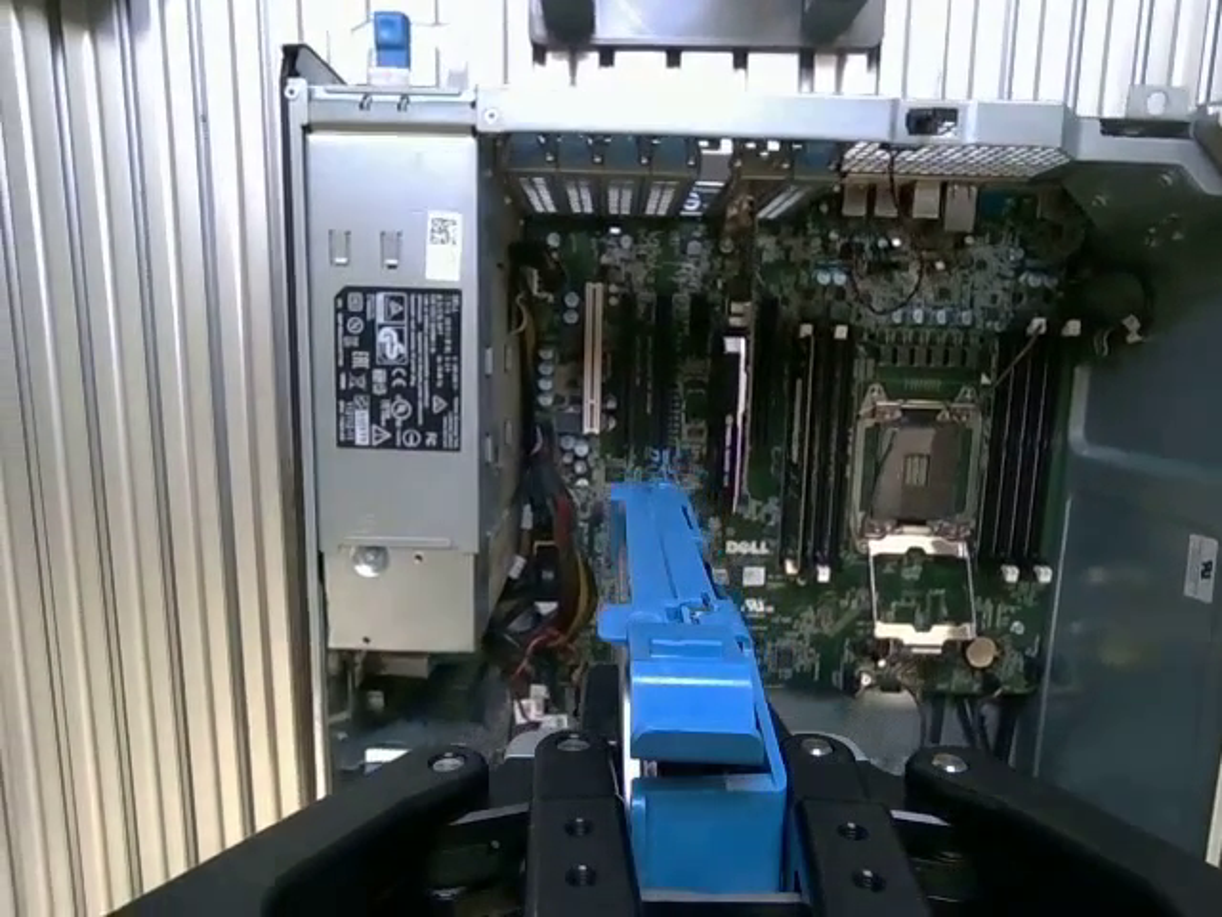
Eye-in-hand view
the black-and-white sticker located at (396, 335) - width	5.1 cm
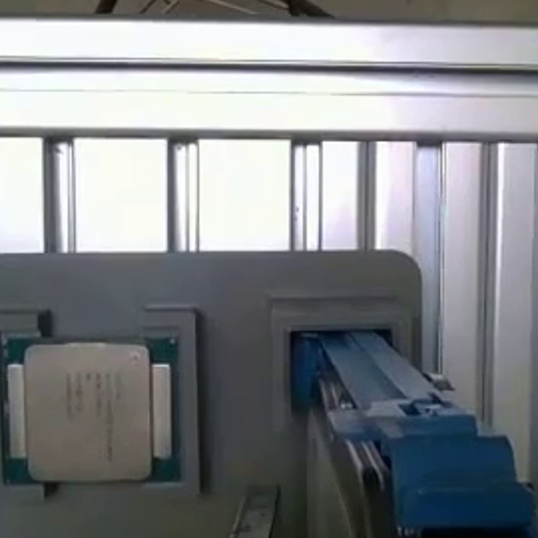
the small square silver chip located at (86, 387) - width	3.7 cm
